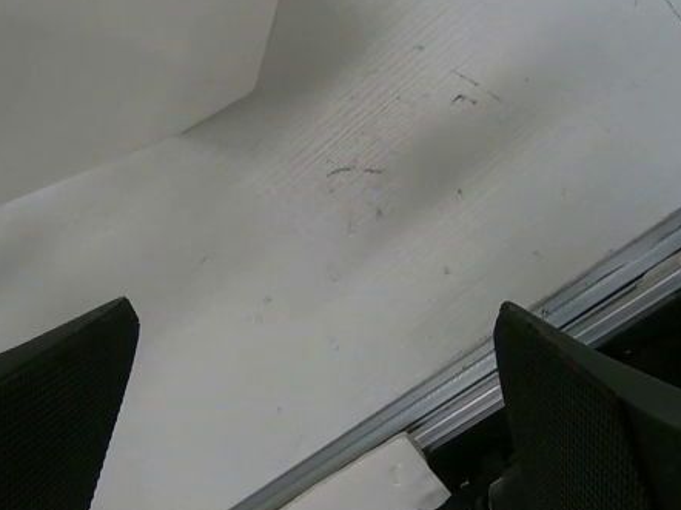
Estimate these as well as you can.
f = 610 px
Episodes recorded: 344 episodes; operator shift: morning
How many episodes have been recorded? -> 344 episodes have been recorded.
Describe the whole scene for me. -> A camera looks down past two gripper fingers at a pale, flat surface with scattered scuffs and marks. A plain white object sits in the upper left, and a metallic strip runs diagonally along the surface's edge at the lower right. Beyond the strip it is dark, and part of another white object shows at the bottom.
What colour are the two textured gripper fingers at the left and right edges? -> The two gripper fingers are black.
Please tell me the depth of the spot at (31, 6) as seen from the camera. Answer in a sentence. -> It's roughly 0.133 metres from the lens.
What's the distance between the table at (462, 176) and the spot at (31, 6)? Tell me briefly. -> About 0.273 metres.
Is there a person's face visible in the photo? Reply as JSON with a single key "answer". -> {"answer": "no"}
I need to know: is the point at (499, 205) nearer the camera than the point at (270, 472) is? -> yes
